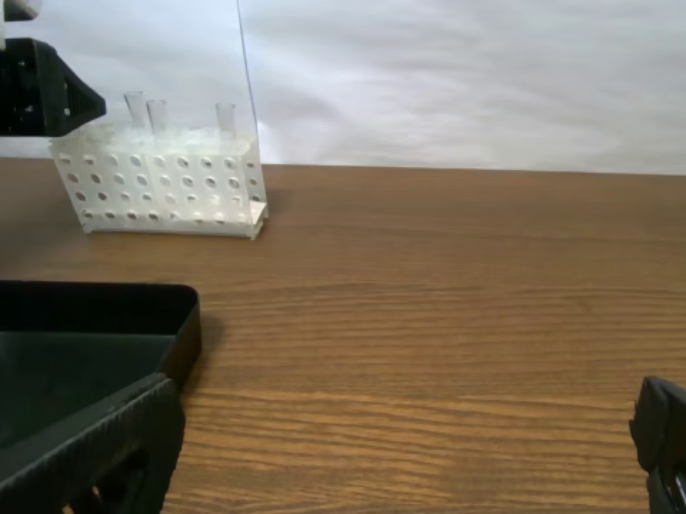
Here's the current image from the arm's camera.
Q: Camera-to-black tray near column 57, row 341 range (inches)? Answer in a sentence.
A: That's 13.3in.
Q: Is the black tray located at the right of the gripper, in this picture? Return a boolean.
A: false
